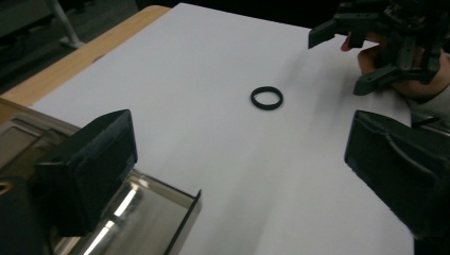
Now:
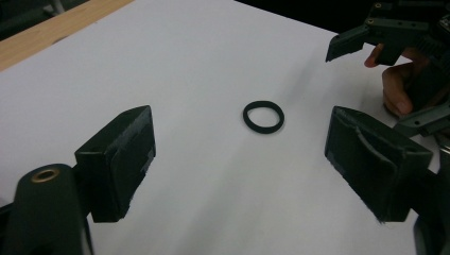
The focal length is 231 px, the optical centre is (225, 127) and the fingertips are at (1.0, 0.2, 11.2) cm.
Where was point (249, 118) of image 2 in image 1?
[256, 100]
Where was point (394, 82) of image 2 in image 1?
[366, 61]
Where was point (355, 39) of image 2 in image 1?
[326, 30]
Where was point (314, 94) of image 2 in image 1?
[306, 78]
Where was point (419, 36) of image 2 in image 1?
[373, 23]
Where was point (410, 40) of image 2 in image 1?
[368, 27]
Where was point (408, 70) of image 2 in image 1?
[376, 51]
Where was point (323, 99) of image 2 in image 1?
[314, 81]
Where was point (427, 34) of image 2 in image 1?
[377, 21]
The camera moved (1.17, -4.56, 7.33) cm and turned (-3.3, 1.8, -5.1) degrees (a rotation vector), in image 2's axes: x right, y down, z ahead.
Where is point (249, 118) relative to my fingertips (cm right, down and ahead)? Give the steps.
Same point in image 1: (256, 100)
Lens distortion: small
Corrected for the turn = (256, 100) rotated by (3.3, -1.8, 5.1) degrees = (252, 89)
Disparity in y = 89 - 118 = -29 px
Pixels from centre = 89 - 127 = -38 px
Depth = (focal length · move down - pixels from centre · move ahead) / disparity = (231 · (-4.56) - (-38) · 7.33) / (-29) = (-1053.36 - (-278.54)) / (-29) = -774.82 / (-29) = 26.7 cm
Right of the camera = (x - centre x) · depth / focal length = (249 - 225) · 26.7 / 231 = 2.8 cm
Down from the camera = (y - centre y) · depth / focal length = (118 - 127) · 26.7 / 231 = -1.0 cm
From the fingertips = (right, down, depth) - fingertips = (2.8, -1.0, 26.7) - (1.0, 0.2, 11.2) = (1.8, -1.2, 15.5) cm
Between the fingers? no
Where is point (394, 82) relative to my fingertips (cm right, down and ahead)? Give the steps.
Same point in image 1: (366, 61)
Lens distortion: small
Corrected for the turn = (366, 61) rotated by (3.3, -1.8, 5.1) degrees = (364, 60)
Disparity in x = 364 - 394 = -30 px
Pixels from centre = 364 - 225 = 139 px
Depth = (focal length · move right - pixels from centre · move ahead) / disparity = (231 · 1.17 - 139 · 7.33) / (-30) = (270.27 - 1018.87) / (-30) = -748.6 / (-30) = 25.0 cm
Right of the camera ≈ 18.5 cm
Down from the camera ≈ -5.0 cm
From the fingertips = (right, down, depth) - fingertips = (18.5, -5.0, 25.0) - (1.0, 0.2, 11.2) = (17.5, -5.2, 13.8) cm
Between the fingers? no
